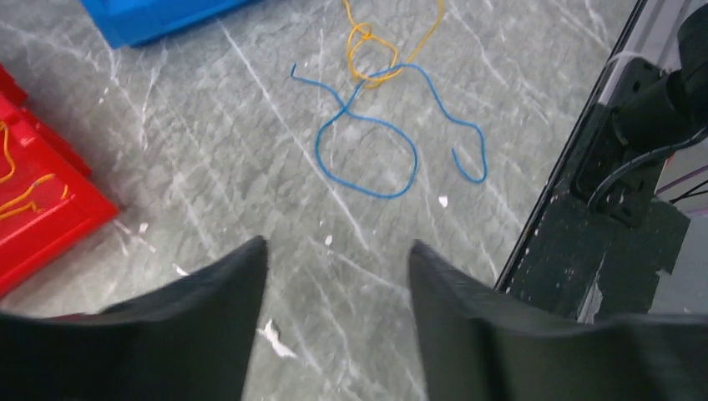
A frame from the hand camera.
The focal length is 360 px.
(1) The blue bin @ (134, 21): how far in front of the fingers, along the direction the hand points? Roughly is fine.
Solution: It's 21cm.
(2) In image terms, is the blue bin left of the end effector?
Solution: yes
